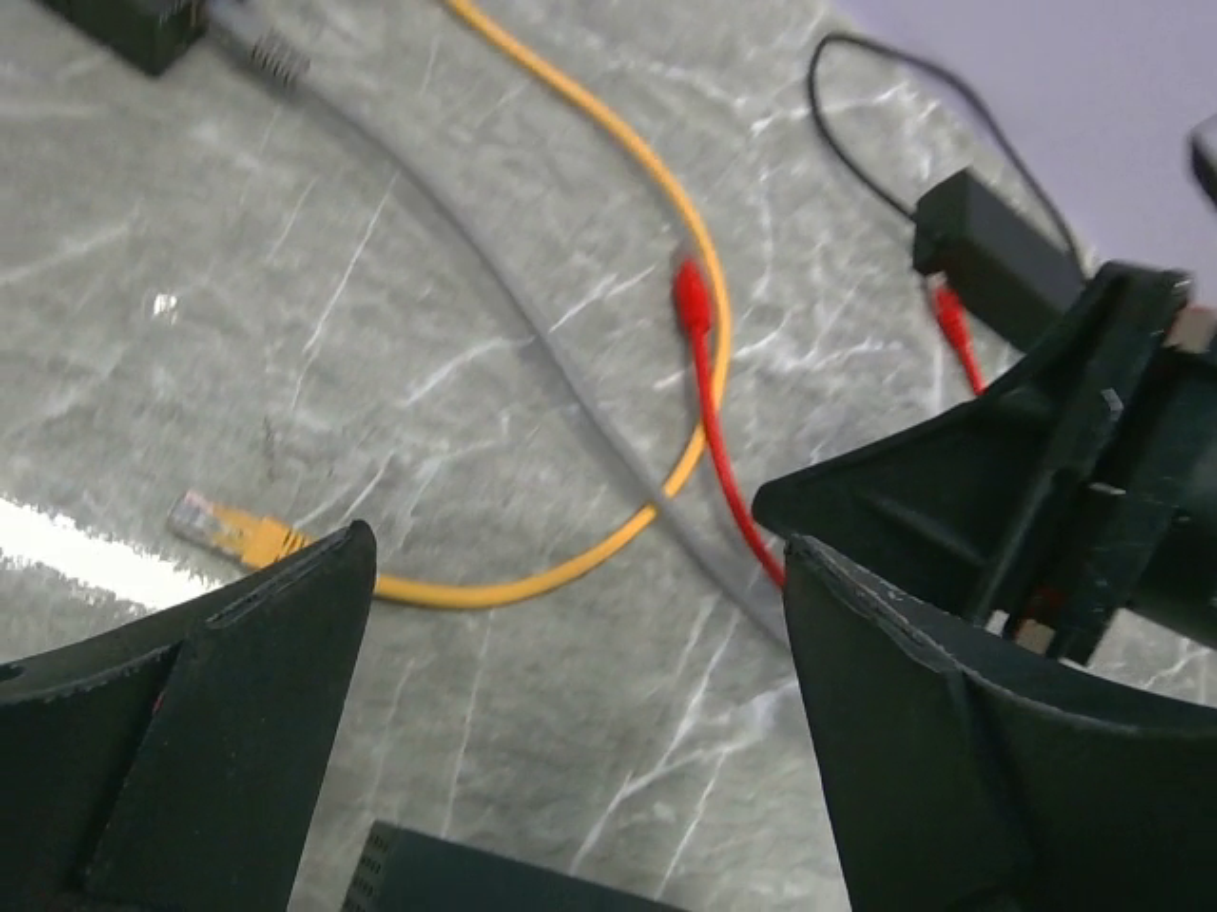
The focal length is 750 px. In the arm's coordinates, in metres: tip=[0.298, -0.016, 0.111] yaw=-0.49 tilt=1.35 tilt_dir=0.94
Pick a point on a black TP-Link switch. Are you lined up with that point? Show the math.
Black TP-Link switch: at (149, 33)
Spot straight below the gripper: (423, 629)
Error right in the image ≈ -0.113 m
Error up in the image ≈ 0.161 m
Image right, in the arm's axes = (cos(yaw), sin(yaw)) = (cos(-0.49), sin(-0.49)) = (0.882, -0.471)
Image up, in the arm's axes = (-sin(yaw), cos(yaw)) = (0.471, 0.882)
Move = error right * image right + error up * image up = -0.113 * (0.882, -0.471) + 0.161 * (0.471, 0.882) = (-0.024, 0.195) m
New position = tip + move = (0.298, -0.016) + (-0.024, 0.195) = (0.274, 0.179) m
Length of the move = sqrt((-0.024)^2 + 0.195^2) = 0.196 m
Lined up (within 0.02 m)? 0.196 >= 0.02, so no
